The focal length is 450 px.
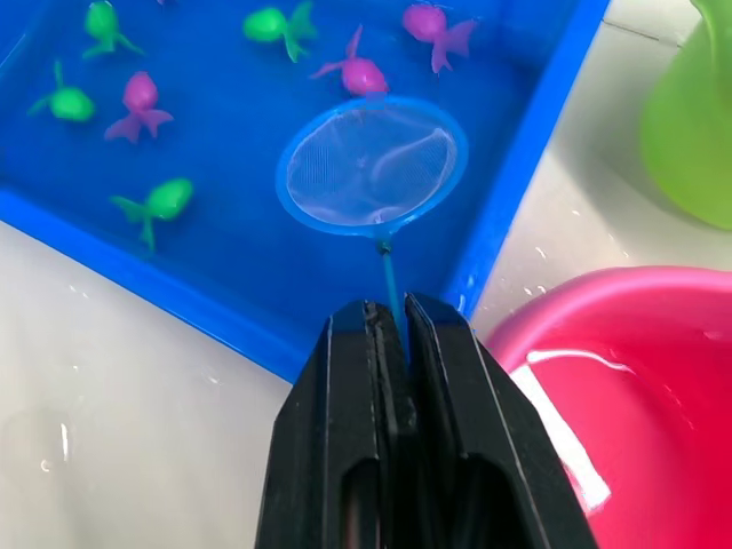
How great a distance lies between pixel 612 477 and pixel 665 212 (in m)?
0.123

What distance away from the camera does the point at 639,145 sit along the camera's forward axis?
219 millimetres

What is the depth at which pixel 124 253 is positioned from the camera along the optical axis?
0.155m

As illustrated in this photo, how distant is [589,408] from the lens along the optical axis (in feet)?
0.594

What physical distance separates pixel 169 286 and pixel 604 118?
0.215 meters

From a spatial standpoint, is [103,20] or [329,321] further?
[103,20]

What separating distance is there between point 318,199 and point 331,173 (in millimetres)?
13

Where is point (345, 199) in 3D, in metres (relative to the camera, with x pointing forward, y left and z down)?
(0.171, 0.008, -0.027)

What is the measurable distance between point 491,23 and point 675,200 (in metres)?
0.121

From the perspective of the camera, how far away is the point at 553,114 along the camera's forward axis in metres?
0.168

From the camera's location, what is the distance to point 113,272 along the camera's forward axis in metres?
0.153

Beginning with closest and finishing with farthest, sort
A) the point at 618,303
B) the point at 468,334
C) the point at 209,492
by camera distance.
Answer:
the point at 468,334
the point at 618,303
the point at 209,492

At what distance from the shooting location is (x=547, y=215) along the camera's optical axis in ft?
0.706

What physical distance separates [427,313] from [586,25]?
159 mm

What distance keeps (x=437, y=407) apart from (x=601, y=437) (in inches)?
5.97

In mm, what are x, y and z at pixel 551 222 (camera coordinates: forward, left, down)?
(214, -89, -24)

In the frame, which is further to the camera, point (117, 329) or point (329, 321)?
point (117, 329)

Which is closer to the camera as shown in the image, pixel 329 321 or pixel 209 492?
pixel 329 321

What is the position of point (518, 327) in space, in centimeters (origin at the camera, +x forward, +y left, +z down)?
(12.8, -4.4, 1.6)

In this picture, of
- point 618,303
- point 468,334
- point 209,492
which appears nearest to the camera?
point 468,334

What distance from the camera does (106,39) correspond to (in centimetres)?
23.5

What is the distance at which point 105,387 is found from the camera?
0.219 meters

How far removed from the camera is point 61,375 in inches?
8.81
